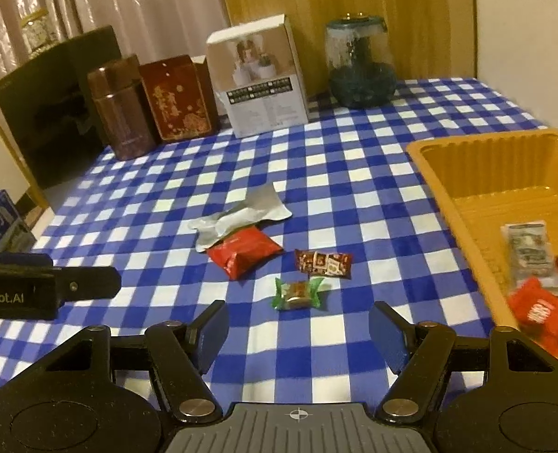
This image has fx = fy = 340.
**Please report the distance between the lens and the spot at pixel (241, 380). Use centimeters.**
Approx. 25.0 cm.

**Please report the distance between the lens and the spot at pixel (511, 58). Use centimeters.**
Approx. 47.8 cm.

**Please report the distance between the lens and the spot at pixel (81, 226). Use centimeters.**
Approx. 48.1 cm.

